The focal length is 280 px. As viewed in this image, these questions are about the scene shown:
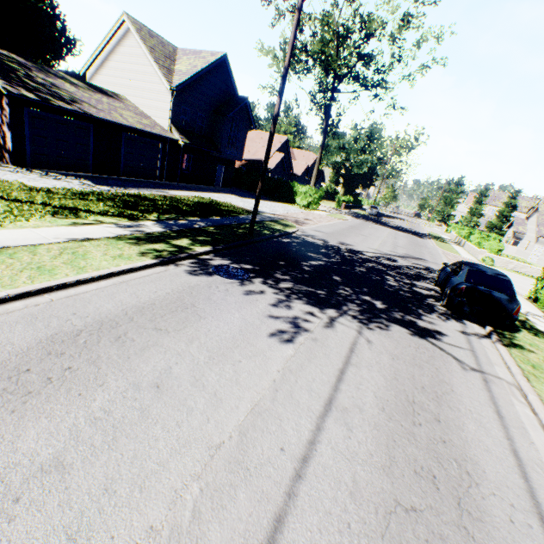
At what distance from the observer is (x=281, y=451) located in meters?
3.29

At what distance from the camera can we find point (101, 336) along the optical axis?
4387 millimetres

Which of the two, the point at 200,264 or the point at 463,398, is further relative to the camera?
the point at 200,264

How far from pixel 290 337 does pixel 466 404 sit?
339cm

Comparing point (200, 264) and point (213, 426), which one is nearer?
point (213, 426)

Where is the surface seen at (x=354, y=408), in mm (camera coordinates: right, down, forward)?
(1260, 2090, 4221)

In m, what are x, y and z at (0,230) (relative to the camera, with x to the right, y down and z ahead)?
(-6.72, -1.03, 6.84)

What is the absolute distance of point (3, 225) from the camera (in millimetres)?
7403

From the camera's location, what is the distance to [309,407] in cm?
402

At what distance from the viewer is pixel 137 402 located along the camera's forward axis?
3.44 meters

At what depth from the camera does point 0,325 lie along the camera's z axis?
410 centimetres

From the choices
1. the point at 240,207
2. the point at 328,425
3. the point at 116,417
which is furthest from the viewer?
the point at 240,207

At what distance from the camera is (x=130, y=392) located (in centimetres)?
354

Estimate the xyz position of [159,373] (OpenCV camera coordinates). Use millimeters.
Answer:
(-1610, 1450, 3959)

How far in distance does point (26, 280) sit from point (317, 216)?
23114 millimetres

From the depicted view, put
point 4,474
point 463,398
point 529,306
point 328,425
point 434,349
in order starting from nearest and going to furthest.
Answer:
point 4,474 < point 328,425 < point 463,398 < point 434,349 < point 529,306

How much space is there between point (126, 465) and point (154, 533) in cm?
68

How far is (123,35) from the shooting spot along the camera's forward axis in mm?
21855

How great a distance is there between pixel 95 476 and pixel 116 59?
98.6 ft

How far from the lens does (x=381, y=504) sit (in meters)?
2.99

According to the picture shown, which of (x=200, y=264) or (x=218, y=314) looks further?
(x=200, y=264)

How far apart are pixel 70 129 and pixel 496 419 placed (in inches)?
877

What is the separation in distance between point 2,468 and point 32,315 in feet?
8.71
